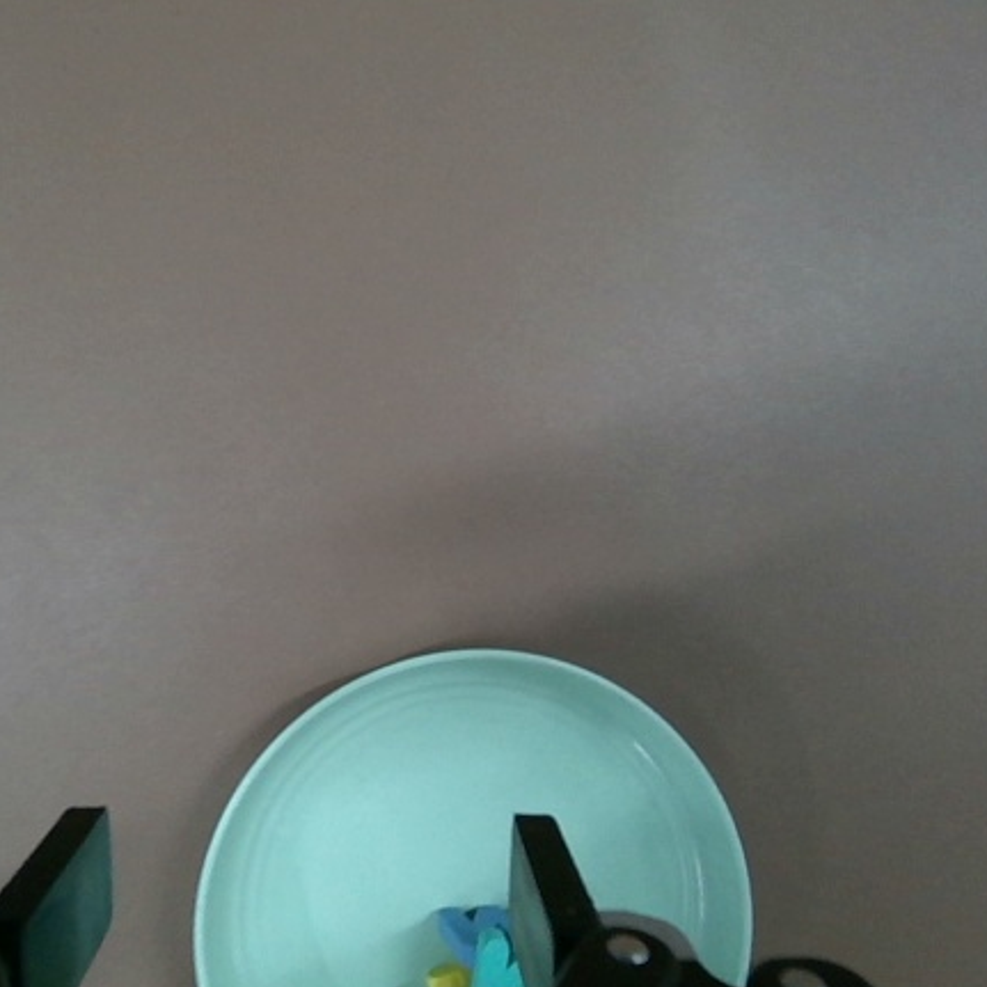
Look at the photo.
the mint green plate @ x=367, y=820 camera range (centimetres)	33
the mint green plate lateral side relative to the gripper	right
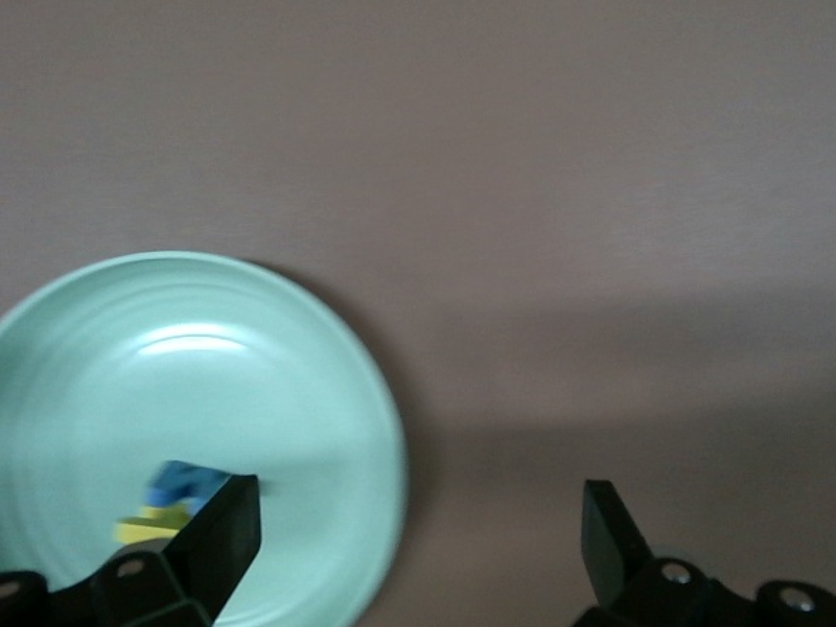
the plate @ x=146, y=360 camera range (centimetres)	26
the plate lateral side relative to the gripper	left
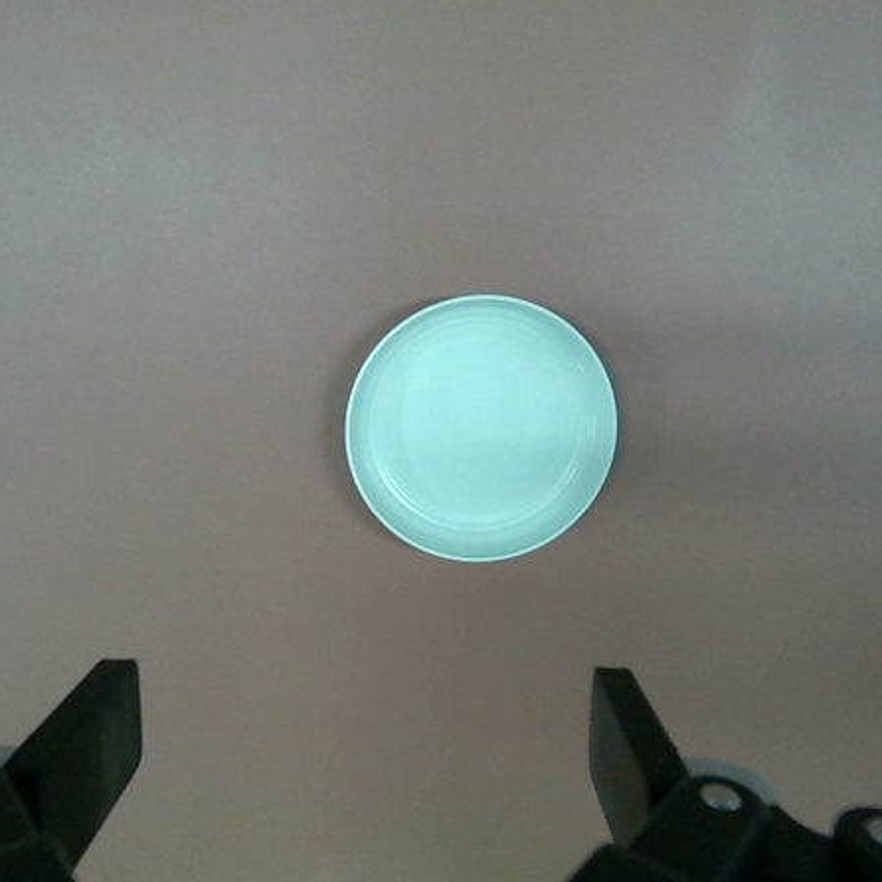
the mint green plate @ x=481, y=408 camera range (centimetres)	58
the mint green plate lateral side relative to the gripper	right
